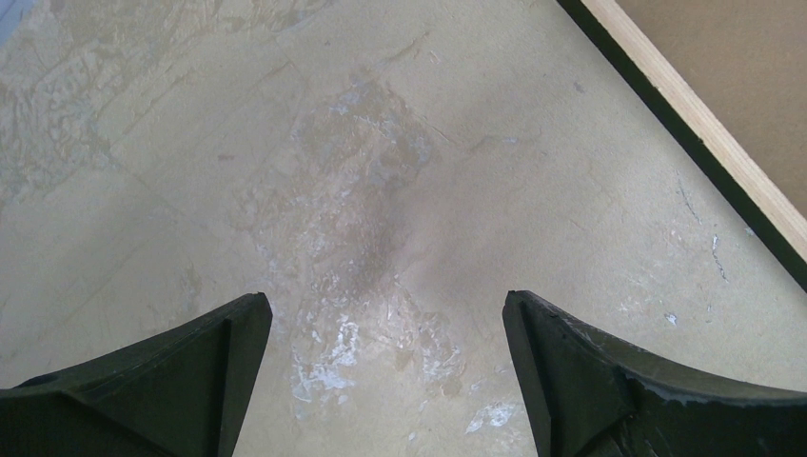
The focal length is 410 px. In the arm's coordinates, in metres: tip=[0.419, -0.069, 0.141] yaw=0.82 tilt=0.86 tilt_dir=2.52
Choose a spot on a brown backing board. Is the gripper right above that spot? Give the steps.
Brown backing board: pixel (718, 154)
Spot straight below the gripper: (424, 274)
Offset right in the image ≈ 0.177 m
Offset up in the image ≈ 0.075 m
Image right, in the arm's axes = (cos(yaw), sin(yaw)) = (cos(0.82), sin(0.82)) = (0.682, 0.731)
Image up, in the arm's axes = (-sin(yaw), cos(yaw)) = (-0.731, 0.682)
Move = offset right * image right + offset up * image up = 0.177 * (0.682, 0.731) + 0.075 * (-0.731, 0.682) = (0.066, 0.181) m
Target = tip + move = (0.419, -0.069) + (0.066, 0.181) = (0.485, 0.112) m
Distance to move = sqrt(0.066^2 + 0.181^2) = 0.193 m
Lined up (within 0.02 m)? 0.193 >= 0.02, so no
